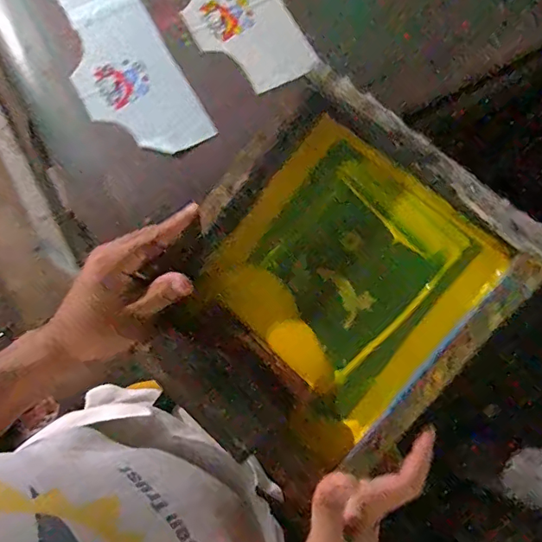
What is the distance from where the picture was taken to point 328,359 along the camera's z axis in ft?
1.401

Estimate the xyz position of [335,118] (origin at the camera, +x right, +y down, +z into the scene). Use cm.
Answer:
(5.4, -12.6, 41.4)

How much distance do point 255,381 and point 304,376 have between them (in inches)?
1.72

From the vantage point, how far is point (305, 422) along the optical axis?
0.420 meters

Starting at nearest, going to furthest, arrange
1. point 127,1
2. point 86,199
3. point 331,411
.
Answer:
point 331,411
point 86,199
point 127,1

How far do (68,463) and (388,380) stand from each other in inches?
10.07

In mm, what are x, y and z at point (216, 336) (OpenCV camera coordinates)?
(-48, 59, 432)

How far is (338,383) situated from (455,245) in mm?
152

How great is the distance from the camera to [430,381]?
370 millimetres

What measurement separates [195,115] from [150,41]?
15.5 centimetres

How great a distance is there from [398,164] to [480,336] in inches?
6.07

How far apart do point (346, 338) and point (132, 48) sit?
0.610 metres

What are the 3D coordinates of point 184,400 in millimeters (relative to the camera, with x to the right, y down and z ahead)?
(-75, 114, 424)

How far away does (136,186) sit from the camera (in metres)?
0.746

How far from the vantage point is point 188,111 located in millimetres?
748

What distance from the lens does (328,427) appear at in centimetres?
41.8

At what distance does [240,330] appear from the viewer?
43.3cm

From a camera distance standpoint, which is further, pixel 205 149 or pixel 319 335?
pixel 205 149

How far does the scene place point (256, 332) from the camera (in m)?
0.434

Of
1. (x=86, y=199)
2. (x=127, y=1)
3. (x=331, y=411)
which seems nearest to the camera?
(x=331, y=411)

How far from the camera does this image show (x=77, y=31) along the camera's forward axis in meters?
0.784

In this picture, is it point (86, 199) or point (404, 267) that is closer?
point (404, 267)
